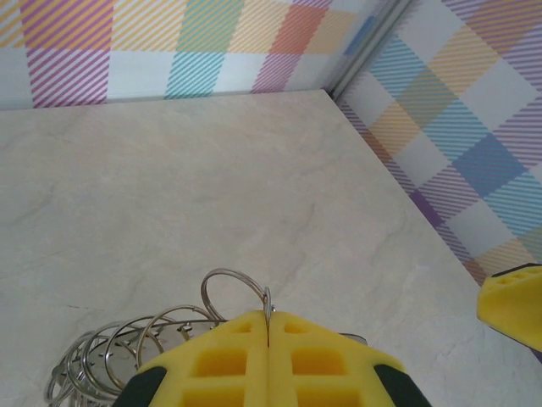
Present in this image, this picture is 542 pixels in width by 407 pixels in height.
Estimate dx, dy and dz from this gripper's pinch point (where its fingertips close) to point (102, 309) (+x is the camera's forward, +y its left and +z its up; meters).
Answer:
(0.226, 0.158, -0.066)

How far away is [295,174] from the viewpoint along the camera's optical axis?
54.7cm

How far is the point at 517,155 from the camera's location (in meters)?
0.569

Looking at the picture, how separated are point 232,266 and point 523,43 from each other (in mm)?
573

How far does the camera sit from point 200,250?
397 millimetres

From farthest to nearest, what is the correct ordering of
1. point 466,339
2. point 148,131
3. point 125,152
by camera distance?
point 466,339
point 148,131
point 125,152

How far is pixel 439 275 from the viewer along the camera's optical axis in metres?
0.562

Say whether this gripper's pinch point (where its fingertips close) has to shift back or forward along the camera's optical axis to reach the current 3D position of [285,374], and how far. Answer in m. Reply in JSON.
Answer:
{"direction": "back", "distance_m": 0.032}

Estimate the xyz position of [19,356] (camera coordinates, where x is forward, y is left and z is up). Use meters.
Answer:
(0.273, 0.204, -0.126)

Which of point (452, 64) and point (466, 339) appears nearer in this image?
point (466, 339)

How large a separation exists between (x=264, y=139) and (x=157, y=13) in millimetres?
241

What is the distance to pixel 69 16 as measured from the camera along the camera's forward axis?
351 millimetres

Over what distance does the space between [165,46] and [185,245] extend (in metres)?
0.269

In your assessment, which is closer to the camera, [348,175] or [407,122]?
[348,175]

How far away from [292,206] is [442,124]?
0.371 metres

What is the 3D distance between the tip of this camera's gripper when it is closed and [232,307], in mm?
297

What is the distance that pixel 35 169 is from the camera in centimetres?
36.6

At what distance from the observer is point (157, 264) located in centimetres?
36.6

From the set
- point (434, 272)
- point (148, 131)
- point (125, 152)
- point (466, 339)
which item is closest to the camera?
point (125, 152)

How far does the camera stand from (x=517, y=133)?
0.561 metres

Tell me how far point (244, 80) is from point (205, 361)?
0.577 meters

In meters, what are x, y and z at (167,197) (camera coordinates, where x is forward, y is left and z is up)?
(0.418, 0.124, 0.008)

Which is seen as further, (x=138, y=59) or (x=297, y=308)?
(x=138, y=59)

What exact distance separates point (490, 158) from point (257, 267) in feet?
1.589

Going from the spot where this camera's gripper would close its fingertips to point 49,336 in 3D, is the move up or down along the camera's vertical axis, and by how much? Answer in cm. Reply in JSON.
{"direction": "down", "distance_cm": 8.0}

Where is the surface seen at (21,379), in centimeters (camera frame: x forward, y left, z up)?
(26.6, 19.7, -14.1)

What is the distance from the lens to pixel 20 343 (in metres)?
0.278
